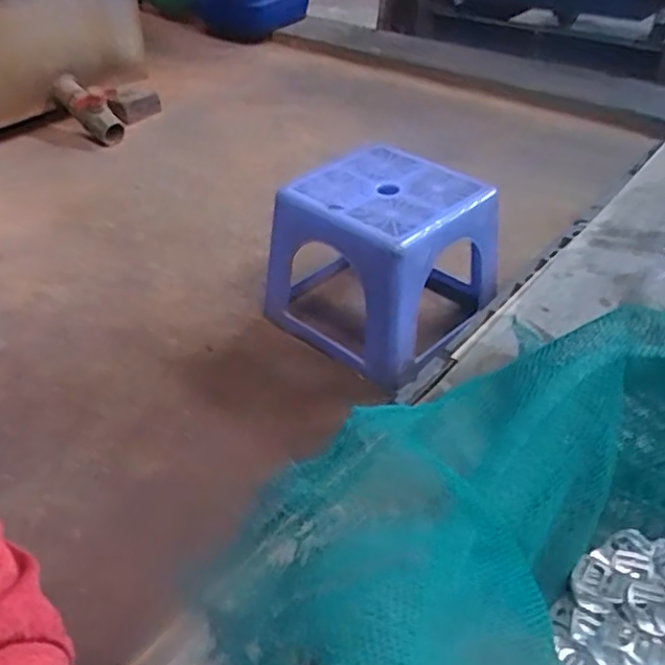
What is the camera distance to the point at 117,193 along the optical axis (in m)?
1.326

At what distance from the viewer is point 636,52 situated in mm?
2110

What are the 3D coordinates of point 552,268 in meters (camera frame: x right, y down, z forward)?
(0.278, -0.081, 0.850)

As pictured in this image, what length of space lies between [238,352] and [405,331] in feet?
0.802

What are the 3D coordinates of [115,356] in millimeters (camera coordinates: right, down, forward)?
(-301, 33, 935)

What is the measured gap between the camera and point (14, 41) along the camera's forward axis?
53.96 inches

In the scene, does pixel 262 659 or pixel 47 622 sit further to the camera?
pixel 262 659

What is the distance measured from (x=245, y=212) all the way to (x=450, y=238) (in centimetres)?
48.8

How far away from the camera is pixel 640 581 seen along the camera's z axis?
0.482m

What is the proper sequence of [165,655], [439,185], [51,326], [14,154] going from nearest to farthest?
1. [165,655]
2. [439,185]
3. [51,326]
4. [14,154]

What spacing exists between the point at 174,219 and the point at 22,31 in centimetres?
54.8

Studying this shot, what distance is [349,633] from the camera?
31.1cm

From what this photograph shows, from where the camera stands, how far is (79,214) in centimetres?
124.5

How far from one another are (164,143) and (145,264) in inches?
20.07

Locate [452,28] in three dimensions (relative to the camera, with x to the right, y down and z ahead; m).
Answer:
(0.403, -1.023, 2.267)

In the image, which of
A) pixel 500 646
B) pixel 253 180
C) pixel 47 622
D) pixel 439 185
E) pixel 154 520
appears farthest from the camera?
pixel 253 180

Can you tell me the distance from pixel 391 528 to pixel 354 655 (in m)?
0.068

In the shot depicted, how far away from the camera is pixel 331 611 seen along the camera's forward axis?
328 millimetres

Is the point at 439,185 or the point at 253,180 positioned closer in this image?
the point at 439,185

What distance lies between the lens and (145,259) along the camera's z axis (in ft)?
3.706

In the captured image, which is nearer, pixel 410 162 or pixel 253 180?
pixel 410 162

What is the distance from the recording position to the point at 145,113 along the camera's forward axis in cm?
158.9

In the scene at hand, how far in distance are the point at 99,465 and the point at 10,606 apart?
0.568m
